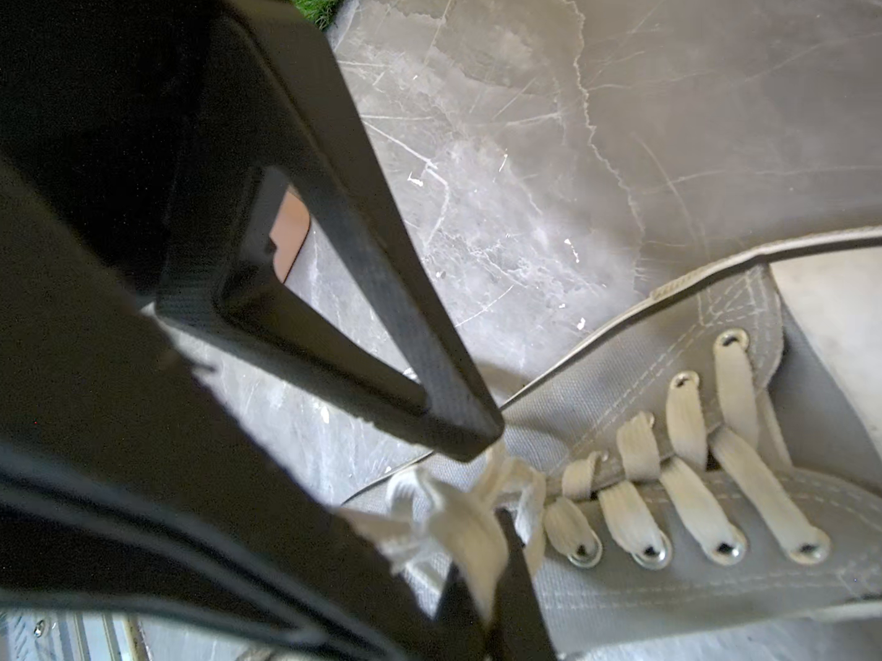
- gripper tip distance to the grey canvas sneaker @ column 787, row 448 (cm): 7.5
